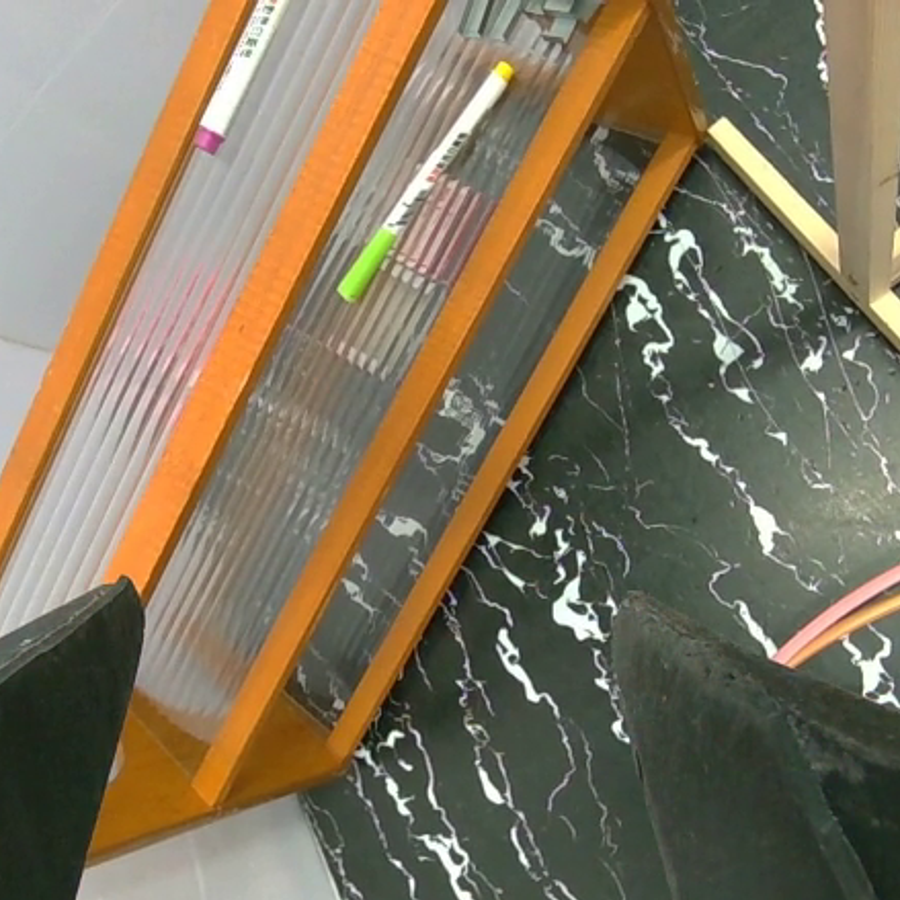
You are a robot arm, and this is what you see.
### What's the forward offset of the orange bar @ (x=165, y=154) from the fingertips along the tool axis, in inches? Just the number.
9.2

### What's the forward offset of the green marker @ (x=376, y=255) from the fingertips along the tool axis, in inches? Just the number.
11.4

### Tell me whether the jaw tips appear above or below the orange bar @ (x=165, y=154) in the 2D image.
Below

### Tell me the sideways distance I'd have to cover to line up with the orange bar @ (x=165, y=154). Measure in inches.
3.5 left

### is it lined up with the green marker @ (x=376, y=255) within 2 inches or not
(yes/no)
No

